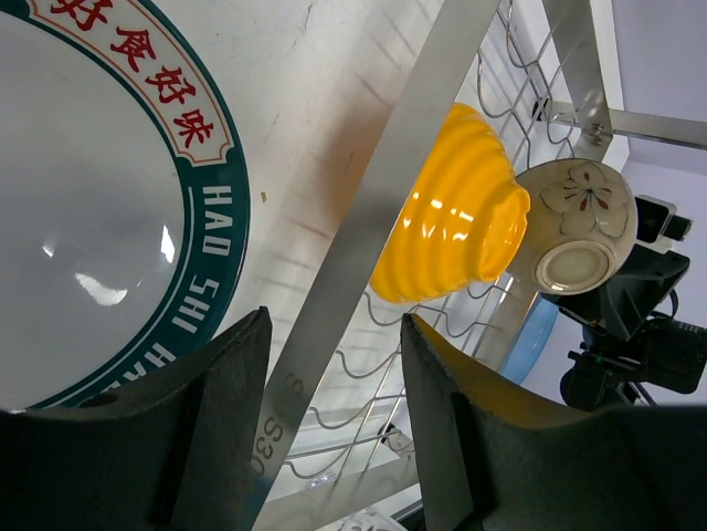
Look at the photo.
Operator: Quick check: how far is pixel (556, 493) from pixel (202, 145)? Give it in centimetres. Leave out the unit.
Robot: 17.7
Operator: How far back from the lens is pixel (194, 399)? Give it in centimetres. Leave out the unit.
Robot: 8.1
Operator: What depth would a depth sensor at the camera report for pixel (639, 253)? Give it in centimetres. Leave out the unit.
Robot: 39.5
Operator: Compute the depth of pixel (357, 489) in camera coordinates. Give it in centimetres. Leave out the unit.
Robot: 33.4
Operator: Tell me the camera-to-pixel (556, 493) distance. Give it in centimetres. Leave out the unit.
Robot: 4.5
